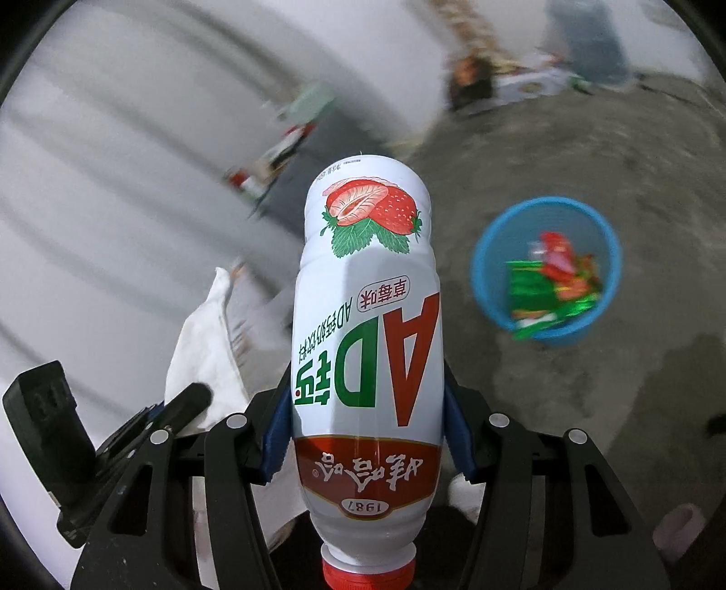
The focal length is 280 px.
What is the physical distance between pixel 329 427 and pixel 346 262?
0.175 ft

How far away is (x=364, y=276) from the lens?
0.091 meters

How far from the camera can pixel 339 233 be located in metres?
0.100

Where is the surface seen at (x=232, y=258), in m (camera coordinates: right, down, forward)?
(-0.575, -0.170, 1.092)

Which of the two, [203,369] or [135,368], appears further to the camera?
[135,368]

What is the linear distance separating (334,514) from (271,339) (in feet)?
1.070

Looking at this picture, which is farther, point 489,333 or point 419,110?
point 419,110

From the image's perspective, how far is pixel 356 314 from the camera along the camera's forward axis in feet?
0.284

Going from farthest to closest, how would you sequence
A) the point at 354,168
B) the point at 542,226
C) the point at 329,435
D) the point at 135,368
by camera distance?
the point at 135,368 > the point at 542,226 > the point at 354,168 > the point at 329,435

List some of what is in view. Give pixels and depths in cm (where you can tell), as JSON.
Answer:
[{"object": "concrete floor", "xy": [612, 159]}, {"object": "white strawberry-milk bottle", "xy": [367, 327], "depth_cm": 8.5}, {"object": "blue trash basket", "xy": [485, 290], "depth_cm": 43.4}]

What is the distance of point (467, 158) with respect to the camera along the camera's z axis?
2.901ft

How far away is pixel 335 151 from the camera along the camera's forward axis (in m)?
1.067

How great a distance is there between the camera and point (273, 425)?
74mm

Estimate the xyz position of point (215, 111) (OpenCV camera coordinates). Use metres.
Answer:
(-0.701, -0.864, 0.944)

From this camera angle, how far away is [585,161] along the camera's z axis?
1.754ft

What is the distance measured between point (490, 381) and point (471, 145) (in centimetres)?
84.4

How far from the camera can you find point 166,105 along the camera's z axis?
79.1cm

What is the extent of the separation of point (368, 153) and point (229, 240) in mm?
724
